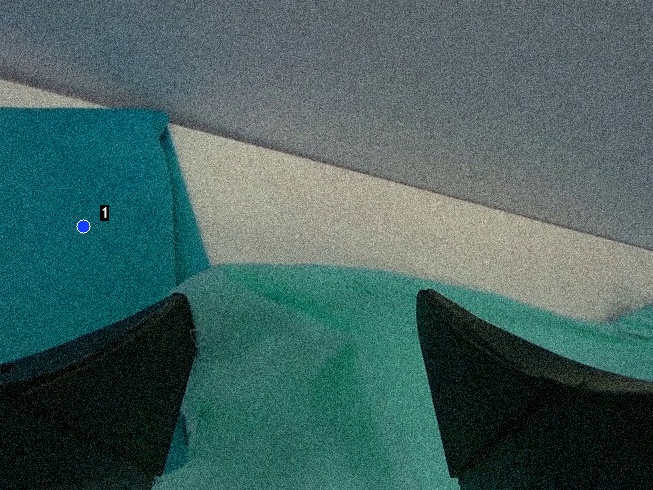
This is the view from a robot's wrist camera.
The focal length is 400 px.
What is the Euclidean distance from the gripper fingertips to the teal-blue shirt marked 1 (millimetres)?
159
